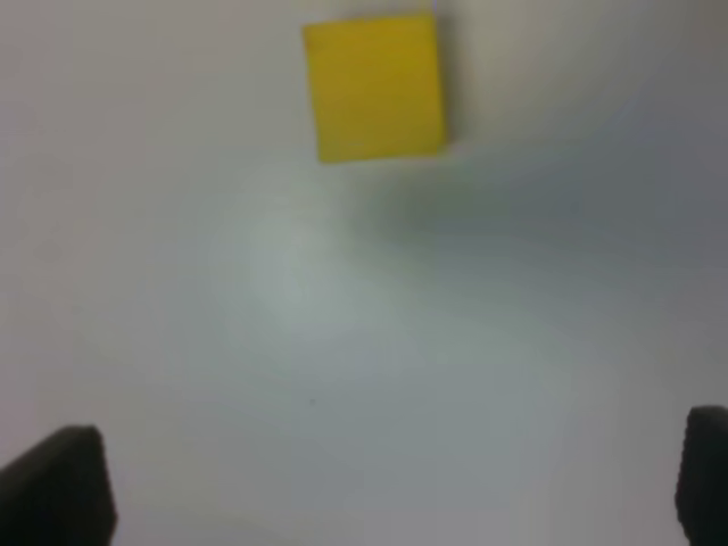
- camera-to-pixel <212, 283> distance: 0.270 m
- depth of the cube near <373, 85>: 0.217 m
- closer to camera (pixel <345, 514> vs pixel <697, 437>): pixel <697, 437>
- measured depth of pixel <424, 412>: 0.262 m
- pixel <355, 120> or pixel <196, 357> farther away: pixel <196, 357>
- depth to pixel <286, 375>: 0.270 m
